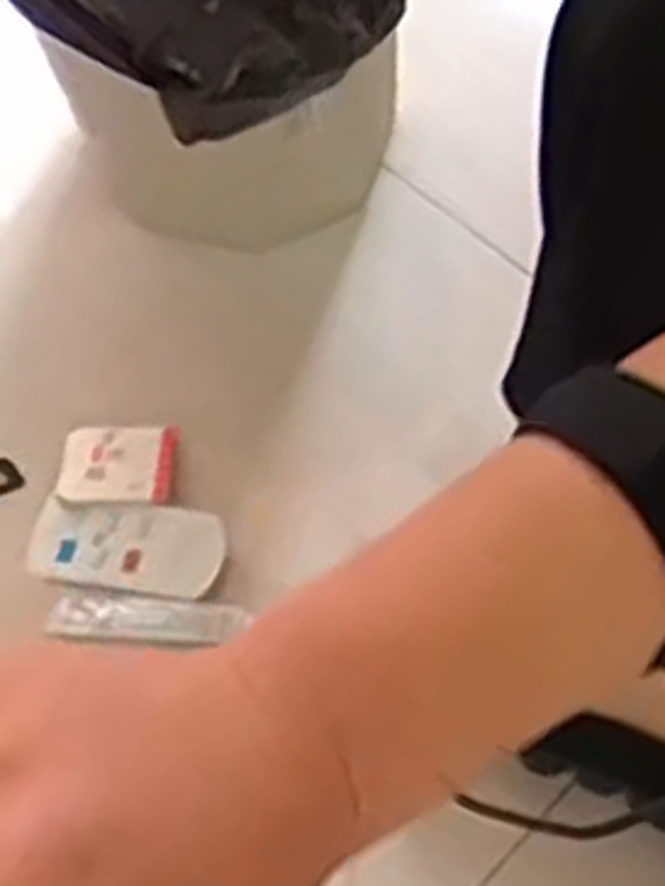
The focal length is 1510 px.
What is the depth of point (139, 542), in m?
0.811
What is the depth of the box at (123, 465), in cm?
83.9
